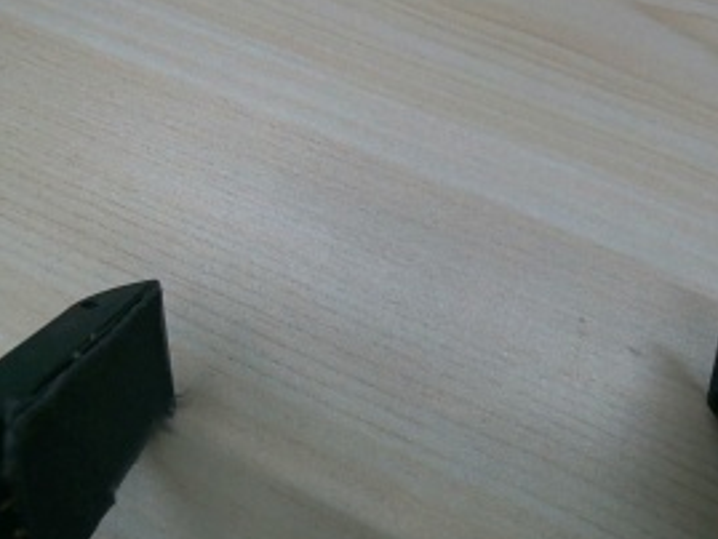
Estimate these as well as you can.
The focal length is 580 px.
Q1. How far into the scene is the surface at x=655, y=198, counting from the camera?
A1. approx. 115 mm

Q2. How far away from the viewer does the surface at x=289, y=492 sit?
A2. approx. 93 mm

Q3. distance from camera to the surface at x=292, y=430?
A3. approx. 97 mm

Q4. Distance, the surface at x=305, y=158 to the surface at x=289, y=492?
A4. approx. 66 mm

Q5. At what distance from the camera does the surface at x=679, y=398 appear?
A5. approx. 97 mm

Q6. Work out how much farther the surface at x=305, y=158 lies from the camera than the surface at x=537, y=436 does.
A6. approx. 27 mm

